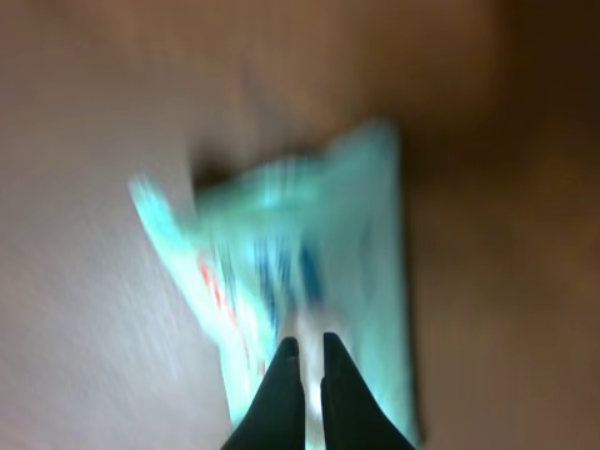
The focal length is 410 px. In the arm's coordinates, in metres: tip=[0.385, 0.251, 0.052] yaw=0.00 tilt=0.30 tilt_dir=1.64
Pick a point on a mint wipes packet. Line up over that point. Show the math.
Mint wipes packet: pixel (286, 244)
Going straight down, the gripper lands at: (305, 294)
Offset right in the image ≈ -0.007 m
Offset up in the image ≈ 0.020 m
Image right, in the arm's axes = (cos(yaw), sin(yaw)) = (cos(0.00), sin(0.00)) = (1.000, 0.000)
Image up, in the arm's axes = (-sin(yaw), cos(yaw)) = (0.000, 1.000)
Move = offset right * image right + offset up * image up = -0.007 * (1.000, 0.000) + 0.020 * (0.000, 1.000) = (-0.007, 0.020) m
Target = tip + move = (0.385, 0.251) + (-0.007, 0.020) = (0.378, 0.271) m
Length of the move = sqrt((-0.007)^2 + 0.020^2) = 0.021 m
Lined up to begin with (within 0.02 m)? 0.021 >= 0.02, so no
